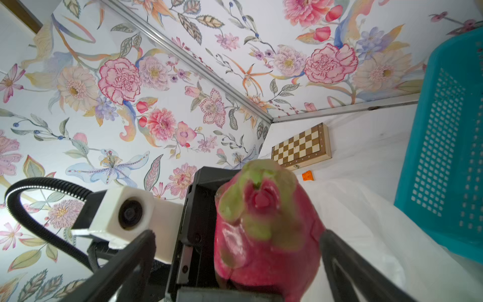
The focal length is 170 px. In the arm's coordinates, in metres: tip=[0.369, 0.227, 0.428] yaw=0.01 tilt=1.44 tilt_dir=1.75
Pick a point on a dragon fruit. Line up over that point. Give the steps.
Dragon fruit: pixel (270, 229)
Where the gripper would land: (258, 248)
Offset right in the image ≈ 0.011 m
Offset up in the image ≈ 0.007 m
Image right, in the arm's axes = (cos(yaw), sin(yaw)) = (cos(0.01), sin(0.01)) = (1.000, 0.010)
Image up, in the arm's axes = (-sin(yaw), cos(yaw)) = (-0.010, 1.000)
Move = offset right × image right + offset up × image up = 0.011 × (1.000, 0.010) + 0.007 × (-0.010, 1.000) = (0.011, 0.007) m
New position = tip + move = (0.369, 0.227) + (0.011, 0.007) = (0.380, 0.234) m
Distance to move = √(0.011² + 0.007²) = 0.013 m
Lined up to begin with (within 0.02 m)? 0.013 < 0.02, so yes
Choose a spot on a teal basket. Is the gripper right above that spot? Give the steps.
Teal basket: pixel (430, 170)
Where the gripper would land: (258, 248)
Offset right in the image ≈ 0.118 m
Offset up in the image ≈ 0.159 m
Image right, in the arm's axes = (cos(yaw), sin(yaw)) = (cos(0.01), sin(0.01)) = (1.000, 0.010)
Image up, in the arm's axes = (-sin(yaw), cos(yaw)) = (-0.010, 1.000)
Move = offset right × image right + offset up × image up = 0.118 × (1.000, 0.010) + 0.159 × (-0.010, 1.000) = (0.116, 0.160) m
New position = tip + move = (0.369, 0.227) + (0.116, 0.160) = (0.485, 0.387) m
Distance to move = √(0.116² + 0.160²) = 0.198 m
Lined up (within 0.02 m)? 0.198 ≥ 0.02, so no
